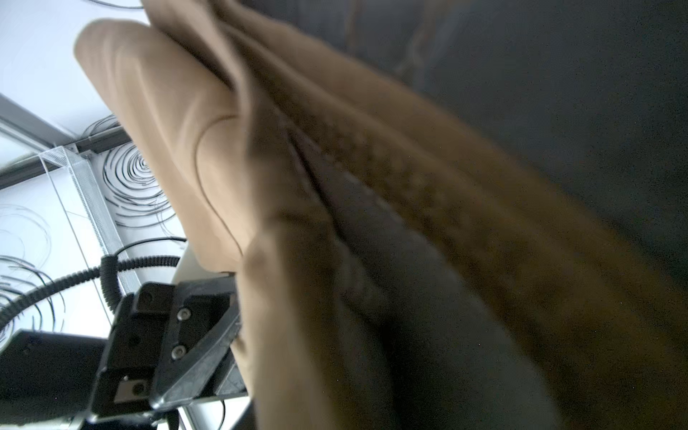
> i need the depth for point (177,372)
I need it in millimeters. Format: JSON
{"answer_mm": 140}
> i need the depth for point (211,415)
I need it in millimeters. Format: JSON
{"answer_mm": 62}
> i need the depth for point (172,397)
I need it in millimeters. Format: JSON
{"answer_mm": 136}
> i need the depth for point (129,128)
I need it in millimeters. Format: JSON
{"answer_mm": 116}
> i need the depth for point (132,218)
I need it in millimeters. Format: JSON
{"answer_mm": 692}
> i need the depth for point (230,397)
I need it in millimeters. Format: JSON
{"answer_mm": 72}
